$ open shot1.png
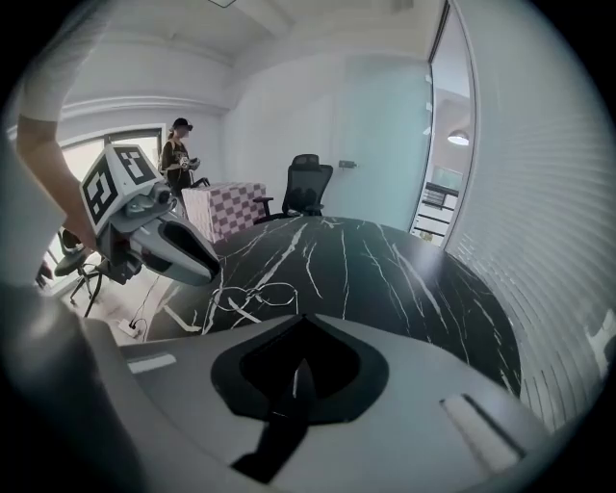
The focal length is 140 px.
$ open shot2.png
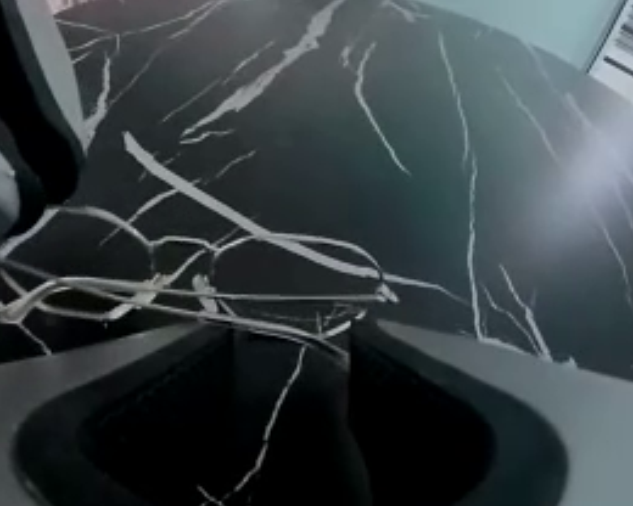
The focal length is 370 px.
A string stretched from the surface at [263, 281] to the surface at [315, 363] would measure 0.04 m.
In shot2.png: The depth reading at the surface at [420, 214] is 0.19 m.
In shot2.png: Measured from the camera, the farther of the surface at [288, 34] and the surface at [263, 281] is the surface at [288, 34].
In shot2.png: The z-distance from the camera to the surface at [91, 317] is 0.12 m.
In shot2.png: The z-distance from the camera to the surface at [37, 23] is 0.08 m.
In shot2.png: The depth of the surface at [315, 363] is 0.14 m.
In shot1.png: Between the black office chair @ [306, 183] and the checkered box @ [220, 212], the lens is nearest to the checkered box.
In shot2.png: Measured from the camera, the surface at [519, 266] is 0.18 m away.
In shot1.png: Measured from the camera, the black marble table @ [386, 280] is 0.28 m away.
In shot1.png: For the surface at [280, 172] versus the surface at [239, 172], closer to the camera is the surface at [280, 172].
